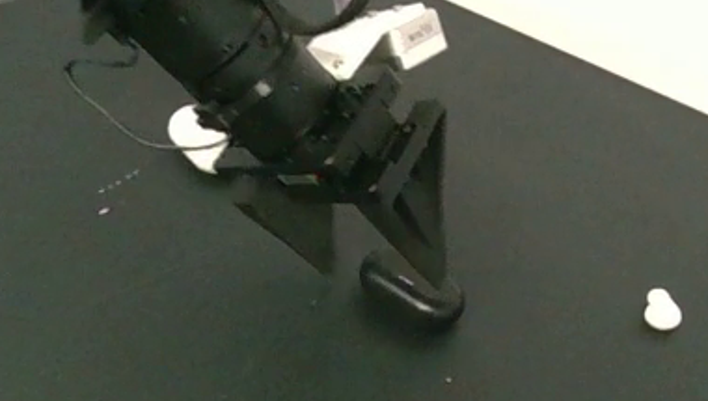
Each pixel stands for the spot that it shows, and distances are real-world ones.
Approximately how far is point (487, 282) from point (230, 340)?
161 millimetres

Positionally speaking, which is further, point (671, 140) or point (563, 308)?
point (671, 140)

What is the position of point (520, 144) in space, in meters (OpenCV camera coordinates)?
(0.128, -0.042, 0.609)

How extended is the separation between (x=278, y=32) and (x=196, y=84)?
4.4 cm

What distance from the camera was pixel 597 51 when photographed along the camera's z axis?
0.712m

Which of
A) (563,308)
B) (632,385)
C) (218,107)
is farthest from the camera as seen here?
(563,308)

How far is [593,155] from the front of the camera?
60.5cm

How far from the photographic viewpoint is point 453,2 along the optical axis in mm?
774

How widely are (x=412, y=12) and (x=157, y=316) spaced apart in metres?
0.222

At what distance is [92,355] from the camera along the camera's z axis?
1.454ft

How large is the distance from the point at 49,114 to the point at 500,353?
369 millimetres

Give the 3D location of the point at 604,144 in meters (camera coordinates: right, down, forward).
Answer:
(0.195, -0.043, 0.616)

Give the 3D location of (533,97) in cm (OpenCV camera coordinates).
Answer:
(14.9, -8.4, 65.8)

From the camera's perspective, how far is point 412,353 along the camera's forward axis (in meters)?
0.456

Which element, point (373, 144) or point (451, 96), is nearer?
point (373, 144)

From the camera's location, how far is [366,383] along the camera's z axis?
438 millimetres

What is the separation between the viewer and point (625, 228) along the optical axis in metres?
0.545

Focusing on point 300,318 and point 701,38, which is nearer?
point 300,318

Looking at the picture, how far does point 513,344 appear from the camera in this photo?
46.5cm

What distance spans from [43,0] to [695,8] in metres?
0.555

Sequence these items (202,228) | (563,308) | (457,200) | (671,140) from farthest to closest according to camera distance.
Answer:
(671,140), (457,200), (202,228), (563,308)

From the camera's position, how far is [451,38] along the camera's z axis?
72.3cm

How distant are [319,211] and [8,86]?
0.993 ft
